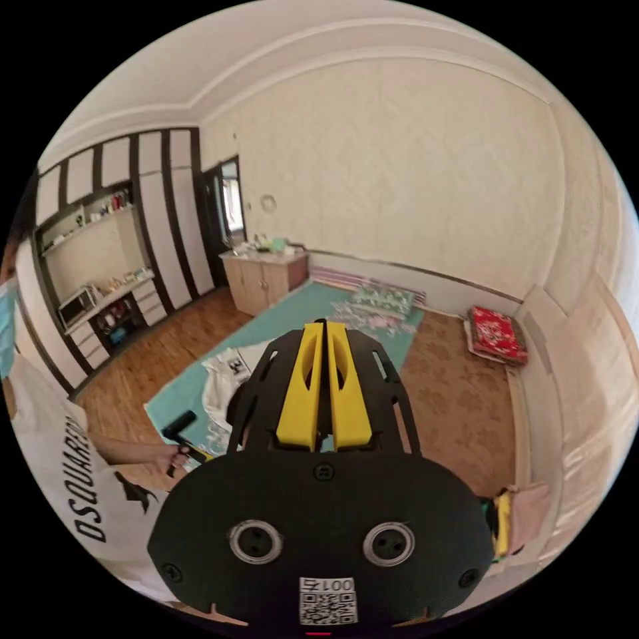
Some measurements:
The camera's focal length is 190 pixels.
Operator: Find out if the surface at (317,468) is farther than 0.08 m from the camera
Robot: No.
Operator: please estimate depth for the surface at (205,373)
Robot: About 1.06 m.
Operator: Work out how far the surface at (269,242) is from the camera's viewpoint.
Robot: About 2.06 m.
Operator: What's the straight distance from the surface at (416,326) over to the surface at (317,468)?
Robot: About 1.58 m.
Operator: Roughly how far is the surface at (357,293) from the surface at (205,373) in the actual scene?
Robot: About 1.36 m.
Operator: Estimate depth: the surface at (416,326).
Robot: About 1.42 m.
